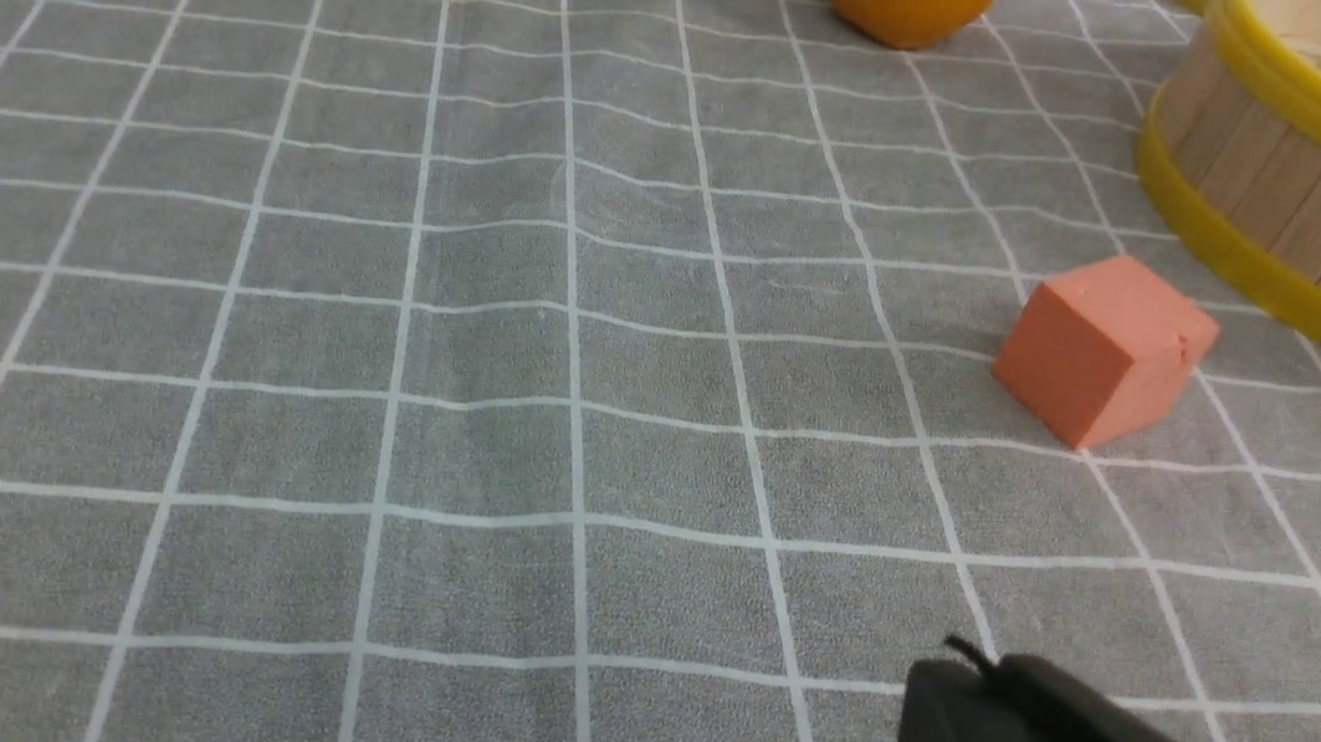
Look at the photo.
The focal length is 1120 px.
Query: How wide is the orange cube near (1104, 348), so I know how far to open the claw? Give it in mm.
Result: To grasp the orange cube near (1104, 348), the gripper must open about 52 millimetres.
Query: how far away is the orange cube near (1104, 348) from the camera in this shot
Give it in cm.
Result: The orange cube near (1104, 348) appears at a camera distance of 29.9 centimetres.
